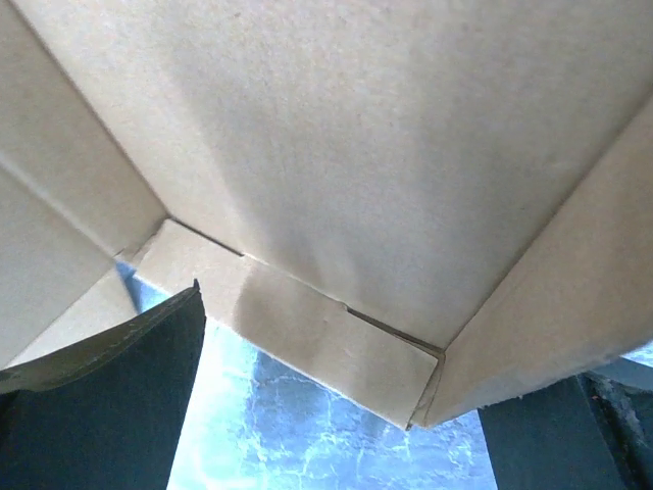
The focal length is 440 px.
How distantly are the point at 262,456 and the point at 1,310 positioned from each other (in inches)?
4.37

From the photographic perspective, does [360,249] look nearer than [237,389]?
Yes

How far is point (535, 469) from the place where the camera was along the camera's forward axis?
0.09 m

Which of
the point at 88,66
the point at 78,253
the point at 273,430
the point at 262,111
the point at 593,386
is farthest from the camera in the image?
the point at 273,430

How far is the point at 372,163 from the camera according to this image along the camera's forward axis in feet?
0.29

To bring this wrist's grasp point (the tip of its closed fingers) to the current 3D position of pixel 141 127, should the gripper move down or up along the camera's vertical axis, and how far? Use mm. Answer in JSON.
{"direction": "up", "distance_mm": 51}

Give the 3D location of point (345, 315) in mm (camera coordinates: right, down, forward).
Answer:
(7, 26, 163)

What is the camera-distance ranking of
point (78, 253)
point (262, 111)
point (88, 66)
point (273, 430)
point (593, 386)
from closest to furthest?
1. point (593, 386)
2. point (262, 111)
3. point (88, 66)
4. point (78, 253)
5. point (273, 430)

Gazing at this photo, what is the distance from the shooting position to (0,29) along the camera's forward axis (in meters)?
0.11

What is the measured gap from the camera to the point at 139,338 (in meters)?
0.10

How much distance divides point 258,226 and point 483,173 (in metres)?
0.09

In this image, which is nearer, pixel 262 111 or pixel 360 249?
pixel 262 111

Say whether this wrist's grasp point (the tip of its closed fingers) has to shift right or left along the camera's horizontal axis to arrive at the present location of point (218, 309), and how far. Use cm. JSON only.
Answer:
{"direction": "left", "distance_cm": 4.3}

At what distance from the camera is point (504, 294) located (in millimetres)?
95

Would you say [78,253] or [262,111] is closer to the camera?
[262,111]

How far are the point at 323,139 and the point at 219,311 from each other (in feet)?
0.34

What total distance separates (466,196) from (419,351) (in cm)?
8.5

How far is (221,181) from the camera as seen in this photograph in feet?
0.43

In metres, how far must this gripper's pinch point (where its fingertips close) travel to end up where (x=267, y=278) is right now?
0.03

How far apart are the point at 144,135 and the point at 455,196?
9.5 centimetres

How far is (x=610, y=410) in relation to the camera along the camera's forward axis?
2.60 inches

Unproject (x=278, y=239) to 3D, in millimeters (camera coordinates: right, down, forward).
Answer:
(-16, -2, 146)

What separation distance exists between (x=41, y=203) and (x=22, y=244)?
0.01 m

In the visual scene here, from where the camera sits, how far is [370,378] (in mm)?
154

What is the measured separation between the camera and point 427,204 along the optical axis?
0.296 feet

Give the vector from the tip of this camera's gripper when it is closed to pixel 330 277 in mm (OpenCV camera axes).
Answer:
(0, -6, 1)

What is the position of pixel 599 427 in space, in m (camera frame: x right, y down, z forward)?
(0.043, 0.029, 0.069)
